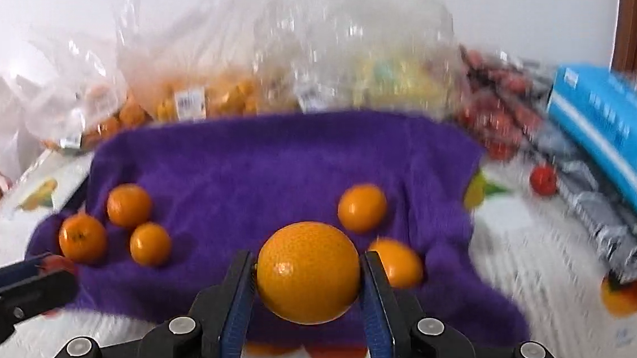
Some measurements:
Which is closer to where the photo was taken from, the blue tissue pack or the orange @ [307, 267]? Reply in plain English.
Answer:
The orange is closer to the camera.
Tell me the width of the orange @ [307, 267] in the real world. Reply in plain English.
Answer:
Around 3.2 centimeters across.
What is the depth value of the red fruit @ [542, 178]? Reply in plain English.
Answer:
24.0 centimeters from the camera.
